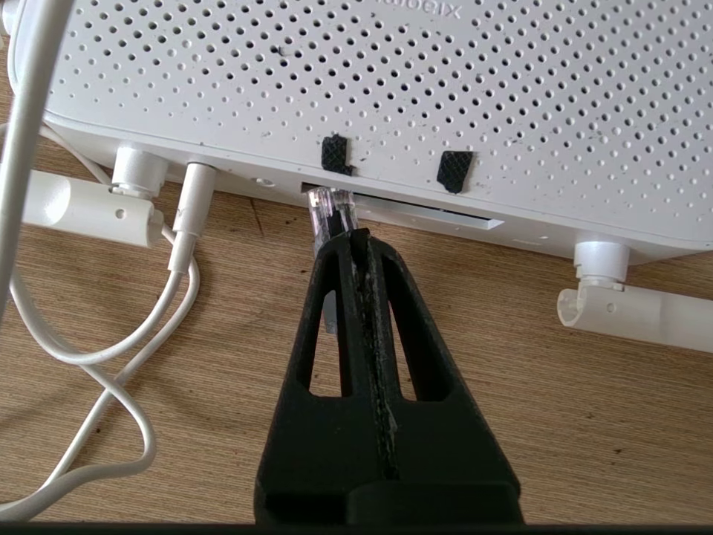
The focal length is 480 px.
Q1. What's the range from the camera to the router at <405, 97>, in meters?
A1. Approximately 0.122m.

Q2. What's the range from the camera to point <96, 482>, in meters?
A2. Approximately 0.133m.

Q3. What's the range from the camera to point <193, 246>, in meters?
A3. Approximately 0.123m.

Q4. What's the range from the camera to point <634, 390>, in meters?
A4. Approximately 0.158m.

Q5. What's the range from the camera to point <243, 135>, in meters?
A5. Approximately 0.116m.

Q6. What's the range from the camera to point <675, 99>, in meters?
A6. Approximately 0.131m.

